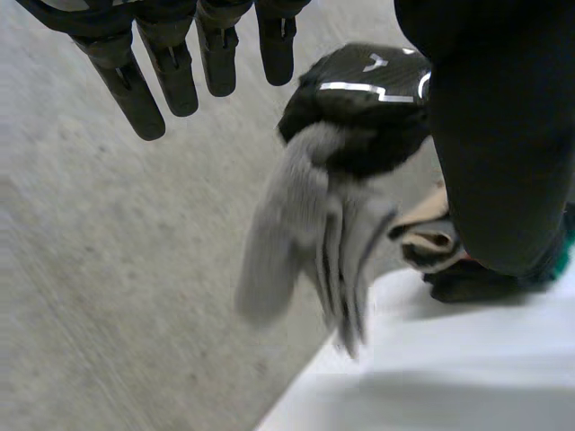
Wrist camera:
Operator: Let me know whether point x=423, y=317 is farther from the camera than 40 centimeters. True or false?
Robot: true
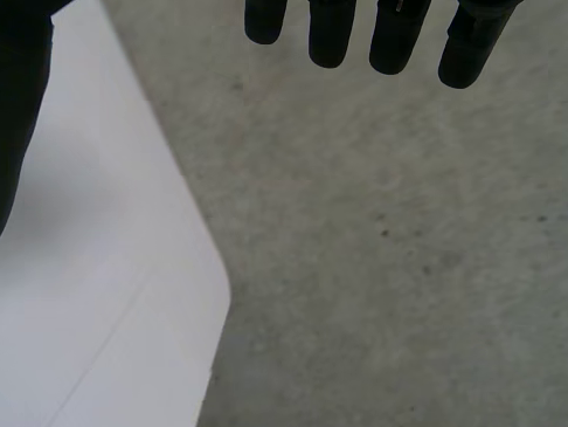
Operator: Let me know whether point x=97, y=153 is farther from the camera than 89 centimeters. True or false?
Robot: false
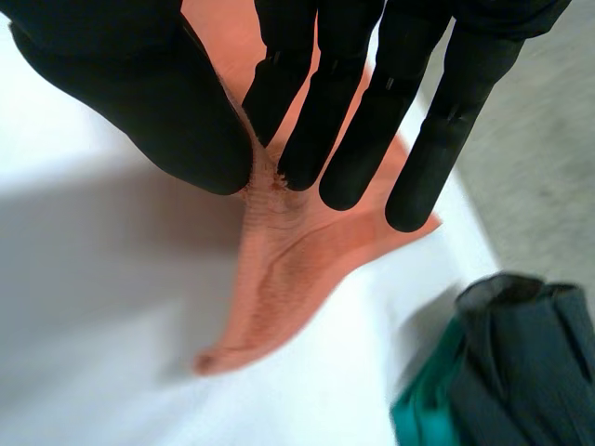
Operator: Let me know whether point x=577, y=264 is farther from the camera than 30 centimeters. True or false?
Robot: true
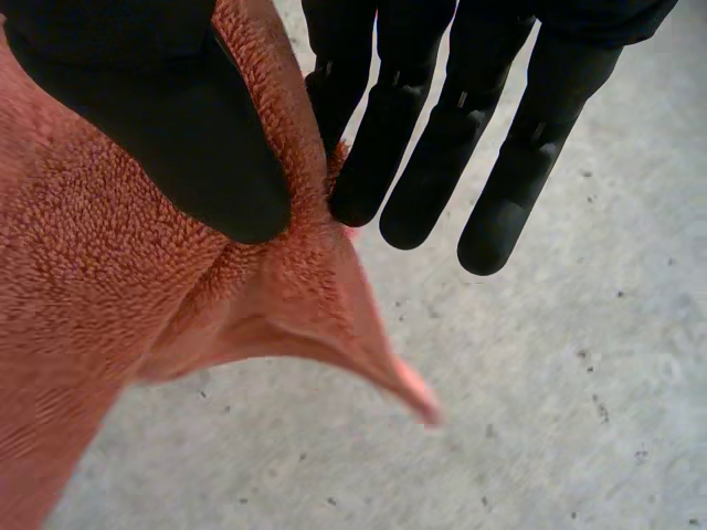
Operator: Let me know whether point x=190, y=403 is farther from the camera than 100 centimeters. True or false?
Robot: false
